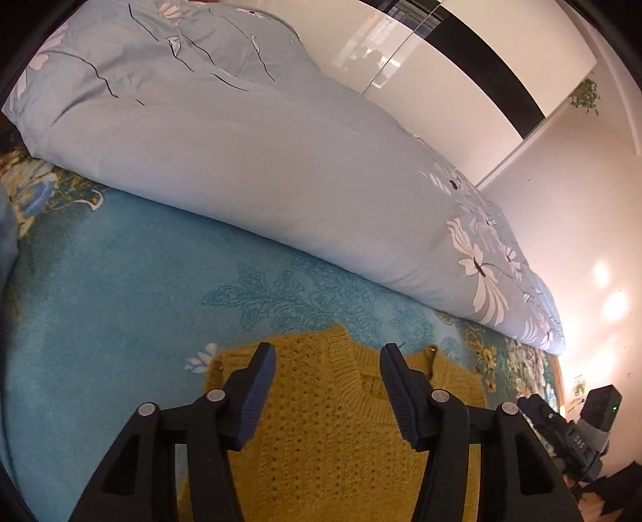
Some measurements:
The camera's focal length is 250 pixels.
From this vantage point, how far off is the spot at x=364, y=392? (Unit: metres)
About 0.224 m.
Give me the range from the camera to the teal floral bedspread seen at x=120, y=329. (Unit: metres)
About 0.151 m.
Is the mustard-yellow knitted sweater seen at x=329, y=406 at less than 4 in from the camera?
No.
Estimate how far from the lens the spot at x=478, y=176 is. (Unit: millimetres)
About 1414 mm.
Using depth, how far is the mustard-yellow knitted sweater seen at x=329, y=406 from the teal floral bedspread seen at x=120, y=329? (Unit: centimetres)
About 19.3 cm.
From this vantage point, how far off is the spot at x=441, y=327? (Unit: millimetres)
About 349 mm.
